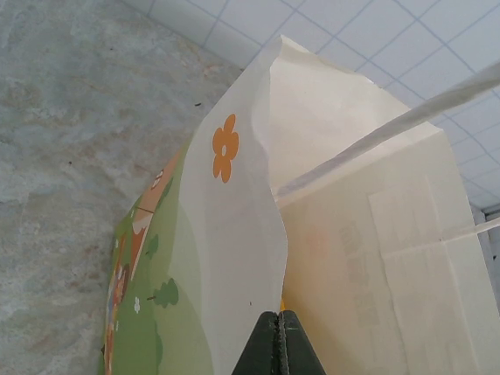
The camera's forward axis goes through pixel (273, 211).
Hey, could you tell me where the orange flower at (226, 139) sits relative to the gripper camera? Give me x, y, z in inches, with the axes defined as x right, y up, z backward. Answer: -0.7, 1.1, -5.2
